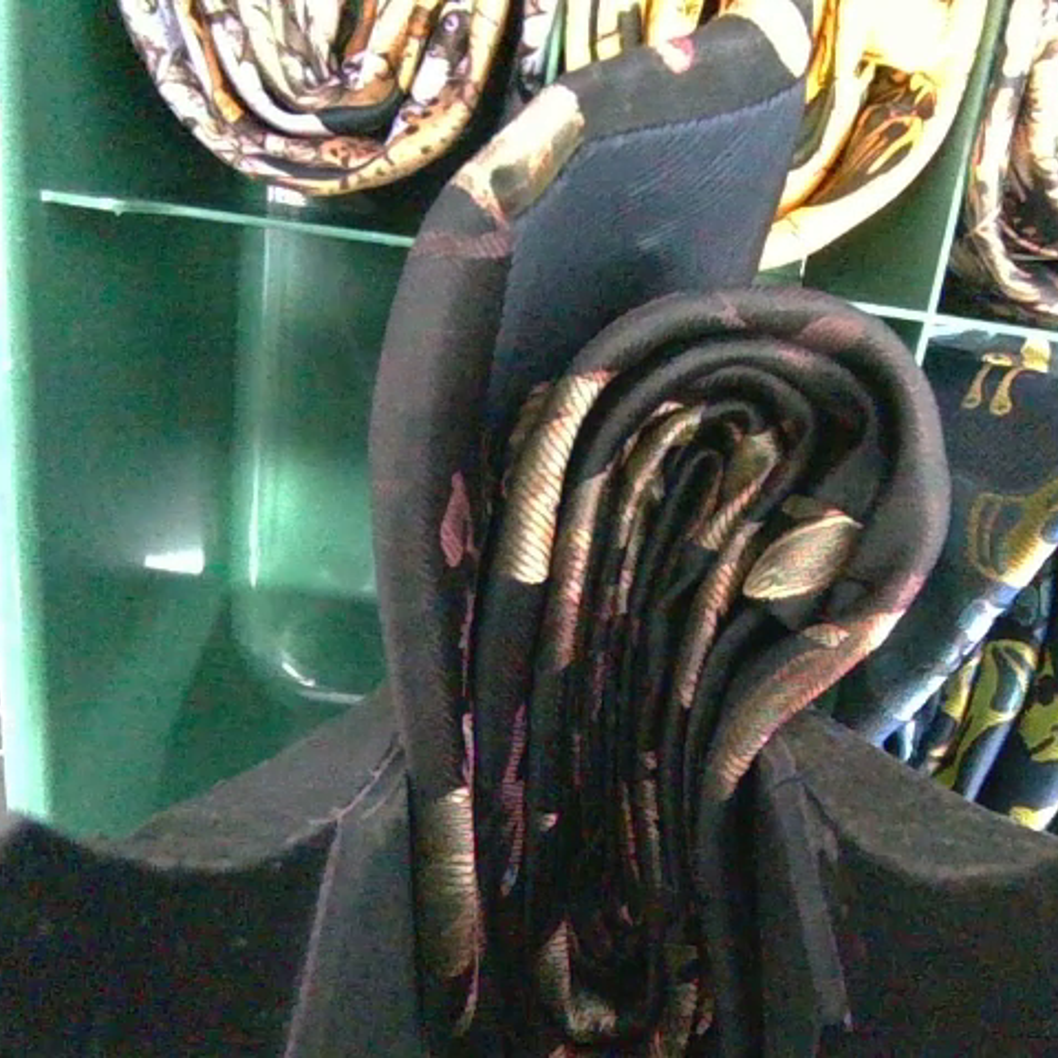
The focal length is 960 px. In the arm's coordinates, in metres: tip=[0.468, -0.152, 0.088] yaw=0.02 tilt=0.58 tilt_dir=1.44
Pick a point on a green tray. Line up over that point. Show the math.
Green tray: at (184, 298)
Spot straight below the gripper: (595, 651)
Gap right in the image ≈ -0.067 m
Gap up in the image ≈ 0.051 m
Image right, in the arm's axes = (cos(yaw), sin(yaw)) = (cos(0.02), sin(0.02)) = (1.000, 0.020)
Image up, in the arm's axes = (-sin(yaw), cos(yaw)) = (-0.020, 1.000)
Move = gap right * image right + gap up * image up = -0.067 * (1.000, 0.020) + 0.051 * (-0.020, 1.000) = (-0.068, 0.050) m
Goal = tip + move = (0.468, -0.152) + (-0.068, 0.050) = (0.400, -0.102) m
Length of the move = sqrt((-0.068)^2 + 0.050^2) = 0.084 m
Lined up before the move (within 0.02 m)? 0.084 >= 0.02, so no
